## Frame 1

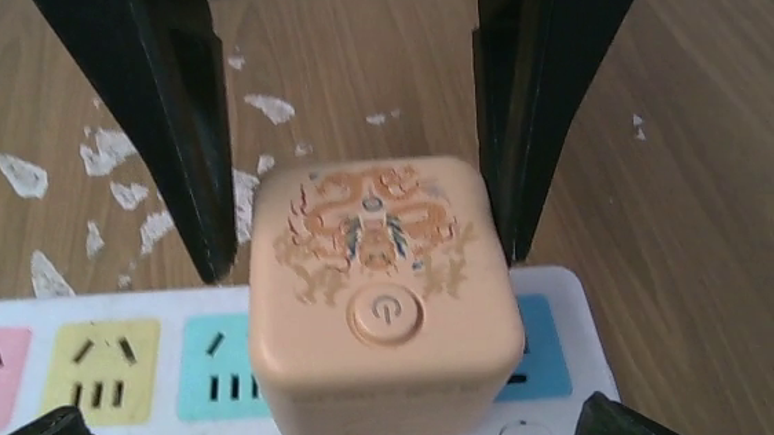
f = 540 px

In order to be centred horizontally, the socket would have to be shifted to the right.
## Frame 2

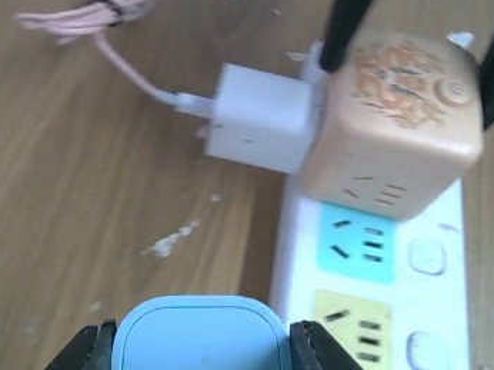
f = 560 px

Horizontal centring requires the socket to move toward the left.
